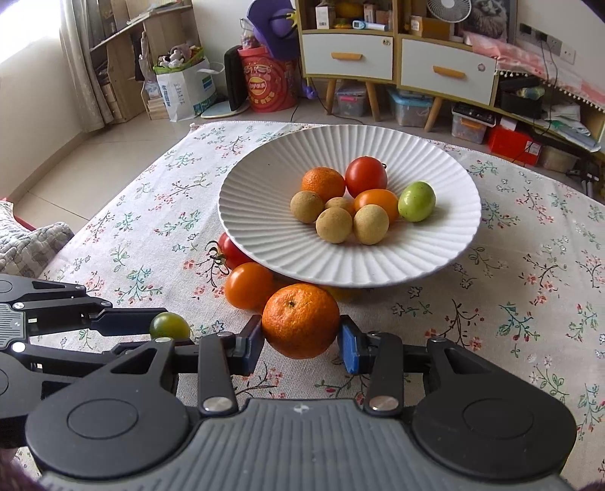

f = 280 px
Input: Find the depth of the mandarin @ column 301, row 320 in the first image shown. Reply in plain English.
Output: Close to 12.3 cm.
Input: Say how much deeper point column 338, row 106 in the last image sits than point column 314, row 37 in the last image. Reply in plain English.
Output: My estimate is 25.1 cm.
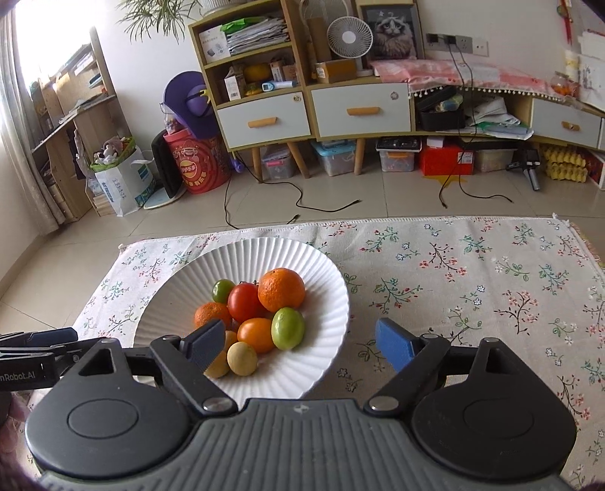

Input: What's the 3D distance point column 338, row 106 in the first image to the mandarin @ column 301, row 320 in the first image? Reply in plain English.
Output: That's roughly 120.4 cm.
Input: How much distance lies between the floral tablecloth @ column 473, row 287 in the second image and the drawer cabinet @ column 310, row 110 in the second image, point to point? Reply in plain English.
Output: Somewhere around 92.4 cm.
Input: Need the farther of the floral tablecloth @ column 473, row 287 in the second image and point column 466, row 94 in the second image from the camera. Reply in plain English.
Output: I'd go with point column 466, row 94 in the second image.
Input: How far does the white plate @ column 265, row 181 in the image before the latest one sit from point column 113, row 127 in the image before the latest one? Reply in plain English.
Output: My estimate is 215.2 cm.
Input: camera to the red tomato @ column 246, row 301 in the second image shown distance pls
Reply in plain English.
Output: The camera is 24.9 cm from the red tomato @ column 246, row 301 in the second image shown.
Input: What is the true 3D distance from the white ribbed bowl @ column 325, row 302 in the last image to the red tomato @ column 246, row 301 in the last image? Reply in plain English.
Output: It's about 7.1 cm.
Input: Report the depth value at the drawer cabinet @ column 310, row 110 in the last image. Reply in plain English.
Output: It's roughly 95.4 cm from the lens.
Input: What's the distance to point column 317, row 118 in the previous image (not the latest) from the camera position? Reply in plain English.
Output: 111.7 cm from the camera.
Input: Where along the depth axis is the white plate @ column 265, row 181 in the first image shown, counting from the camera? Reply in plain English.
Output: Somewhere near 24.5 cm.
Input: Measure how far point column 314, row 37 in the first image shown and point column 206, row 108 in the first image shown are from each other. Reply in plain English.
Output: They're about 78.9 cm apart.
